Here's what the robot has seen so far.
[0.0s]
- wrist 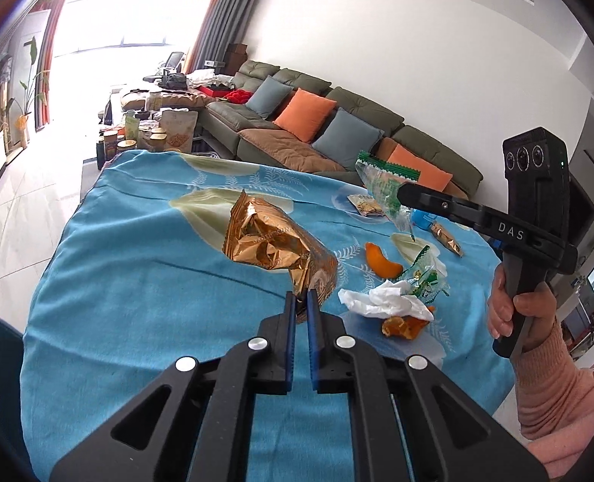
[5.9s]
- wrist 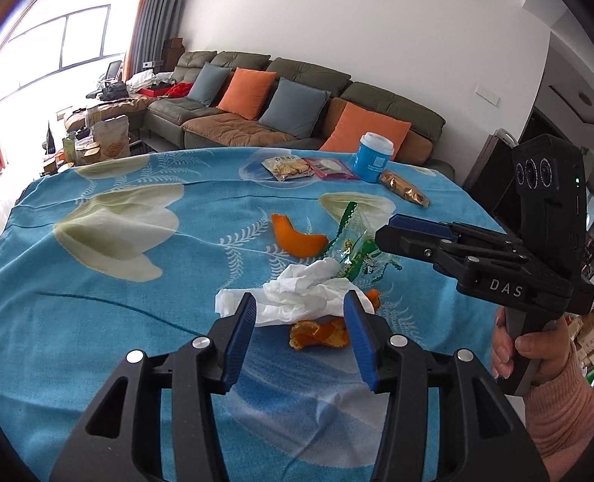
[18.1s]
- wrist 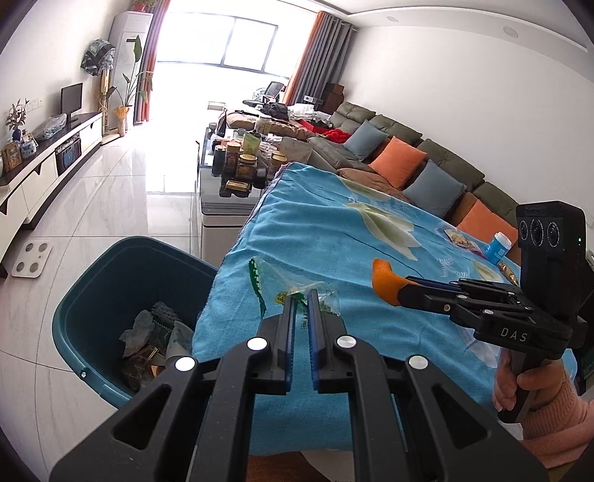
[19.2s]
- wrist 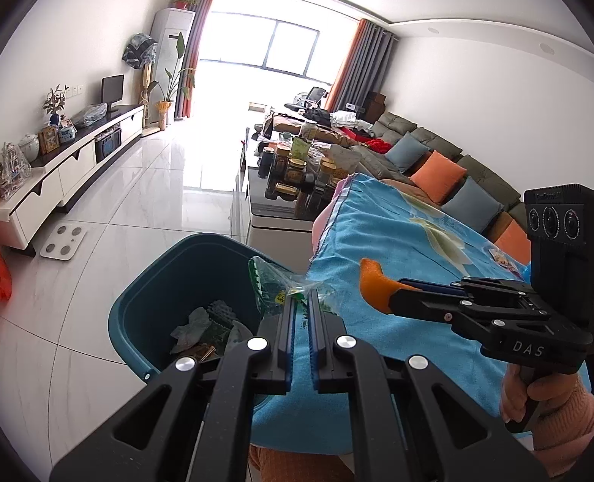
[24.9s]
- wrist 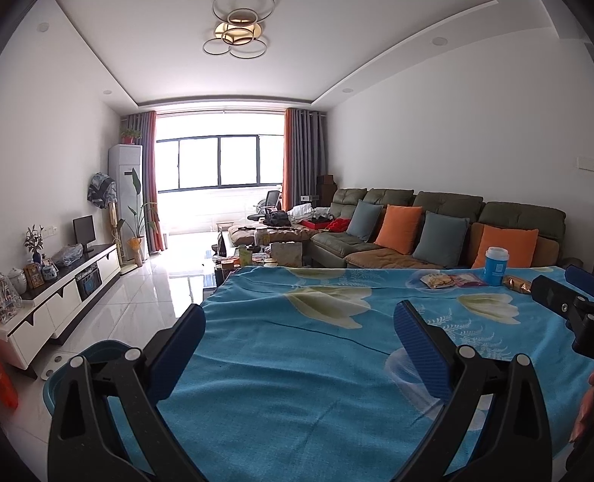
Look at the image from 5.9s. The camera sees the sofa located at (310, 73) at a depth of 1.424 meters.
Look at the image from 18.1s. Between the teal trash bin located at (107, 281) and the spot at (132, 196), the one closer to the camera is the teal trash bin located at (107, 281).
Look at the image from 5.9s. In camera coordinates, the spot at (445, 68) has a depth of 1.024 meters.
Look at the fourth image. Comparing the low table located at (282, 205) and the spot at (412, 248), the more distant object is the low table located at (282, 205).
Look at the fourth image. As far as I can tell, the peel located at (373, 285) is 0.150 meters from the camera.
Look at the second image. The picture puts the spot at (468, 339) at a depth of 0.183 meters.
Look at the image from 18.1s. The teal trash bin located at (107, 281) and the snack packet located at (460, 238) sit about 0.699 meters from each other.
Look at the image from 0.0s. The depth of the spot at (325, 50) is 1.831 meters.
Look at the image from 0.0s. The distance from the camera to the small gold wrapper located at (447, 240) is 0.435 meters.
